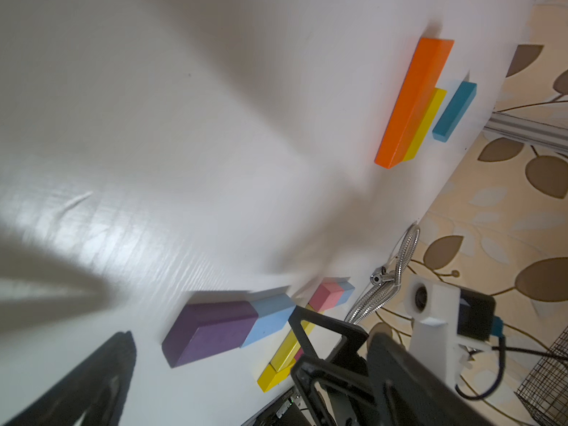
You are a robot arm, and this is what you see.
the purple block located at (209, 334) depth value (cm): 13.6
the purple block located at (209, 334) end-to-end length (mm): 61
